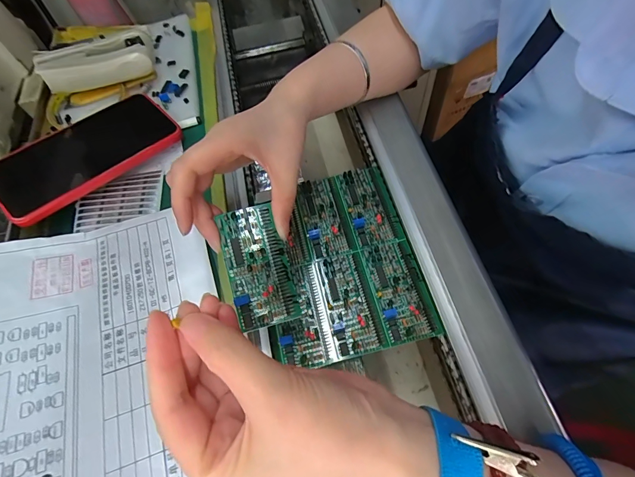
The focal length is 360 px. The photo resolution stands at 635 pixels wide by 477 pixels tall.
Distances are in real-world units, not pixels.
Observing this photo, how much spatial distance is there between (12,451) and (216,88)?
0.363 metres

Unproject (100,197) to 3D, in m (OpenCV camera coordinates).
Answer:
(-0.203, -0.038, 0.333)

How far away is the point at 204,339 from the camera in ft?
0.488

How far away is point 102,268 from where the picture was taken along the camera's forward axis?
0.973 ft

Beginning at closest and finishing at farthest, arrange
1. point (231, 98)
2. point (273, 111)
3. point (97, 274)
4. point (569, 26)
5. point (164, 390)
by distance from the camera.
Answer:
1. point (164, 390)
2. point (569, 26)
3. point (273, 111)
4. point (97, 274)
5. point (231, 98)

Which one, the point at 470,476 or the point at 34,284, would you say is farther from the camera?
the point at 34,284

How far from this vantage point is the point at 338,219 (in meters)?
0.321

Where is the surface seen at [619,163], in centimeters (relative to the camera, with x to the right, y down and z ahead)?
(15.3, -3.8, 18.1)

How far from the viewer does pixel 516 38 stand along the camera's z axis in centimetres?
25.0

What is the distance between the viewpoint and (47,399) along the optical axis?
237 millimetres

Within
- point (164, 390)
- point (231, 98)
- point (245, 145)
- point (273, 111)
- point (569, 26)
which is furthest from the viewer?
point (231, 98)

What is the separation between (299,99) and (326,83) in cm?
3.7

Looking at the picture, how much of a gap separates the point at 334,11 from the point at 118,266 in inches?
17.77

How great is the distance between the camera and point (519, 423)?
22.7cm

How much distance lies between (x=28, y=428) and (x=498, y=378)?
1.013ft

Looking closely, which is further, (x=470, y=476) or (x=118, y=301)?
(x=118, y=301)

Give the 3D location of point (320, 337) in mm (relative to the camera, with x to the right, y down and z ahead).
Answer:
(3, 76, 273)

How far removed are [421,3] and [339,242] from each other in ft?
0.712

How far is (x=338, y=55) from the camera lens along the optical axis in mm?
312

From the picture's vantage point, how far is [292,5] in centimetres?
71.2

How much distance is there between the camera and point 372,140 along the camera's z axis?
1.188ft

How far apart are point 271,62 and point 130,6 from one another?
295 mm
